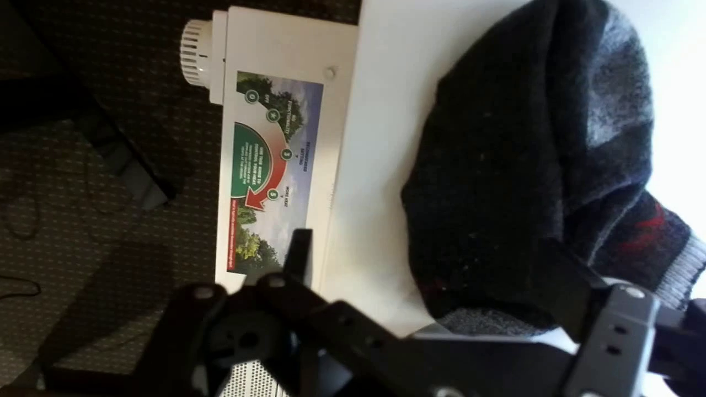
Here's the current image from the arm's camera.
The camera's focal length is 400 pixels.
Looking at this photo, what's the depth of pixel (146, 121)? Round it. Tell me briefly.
Somewhere near 39 in.
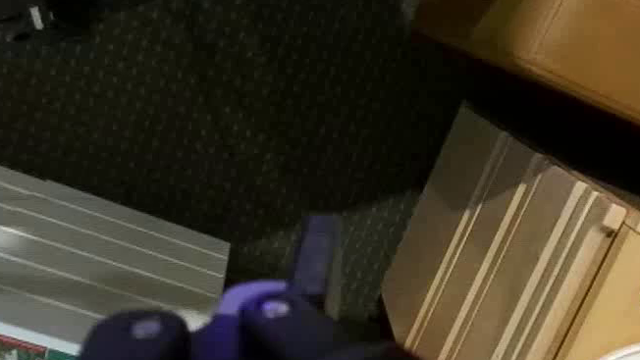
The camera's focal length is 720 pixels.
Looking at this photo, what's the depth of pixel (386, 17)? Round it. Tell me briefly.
Somewhere near 53 in.
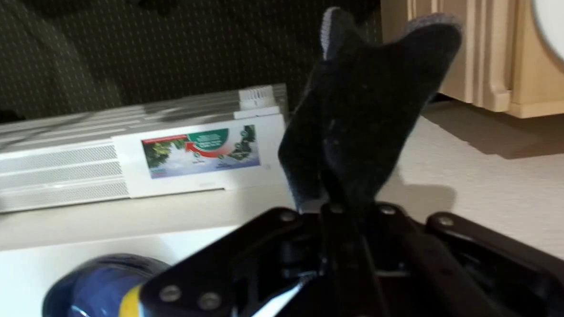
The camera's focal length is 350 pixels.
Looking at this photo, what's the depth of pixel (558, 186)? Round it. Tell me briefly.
Somewhere near 19 in.
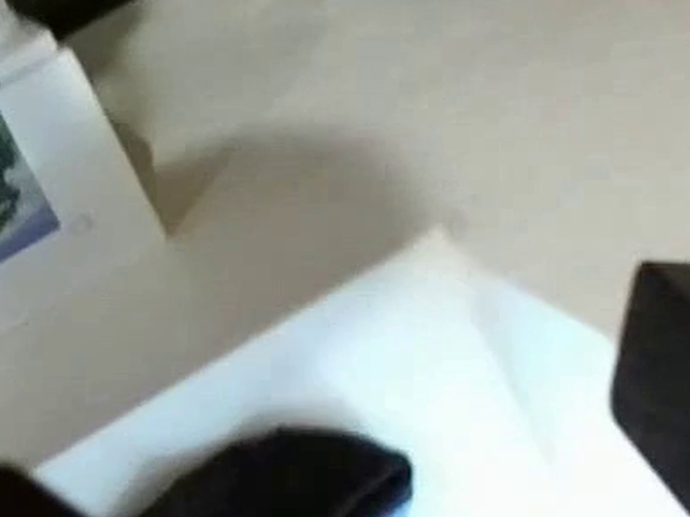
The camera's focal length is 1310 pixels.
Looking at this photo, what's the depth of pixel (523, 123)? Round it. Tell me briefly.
Somewhere near 28 in.
